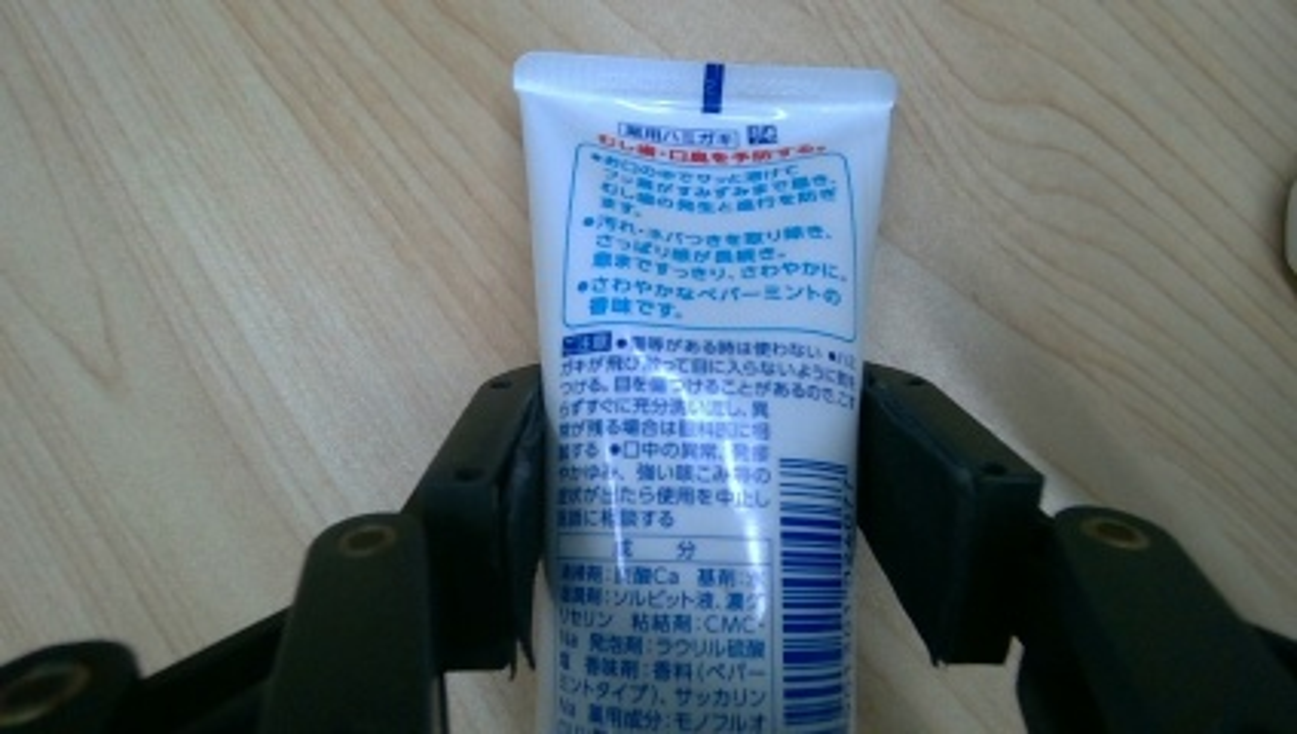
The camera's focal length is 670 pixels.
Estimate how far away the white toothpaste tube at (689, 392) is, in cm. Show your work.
Real size ≈ 3.9 cm
Edges: (546, 392), (861, 392)
Apparent size = 861 - 546 = 315 px
Depth = focal length * real size / apparent size = 670 * 3.9 / 315 = 8.3 cm
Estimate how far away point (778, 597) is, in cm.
7.4
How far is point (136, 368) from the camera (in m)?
0.111
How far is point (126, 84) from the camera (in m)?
0.117
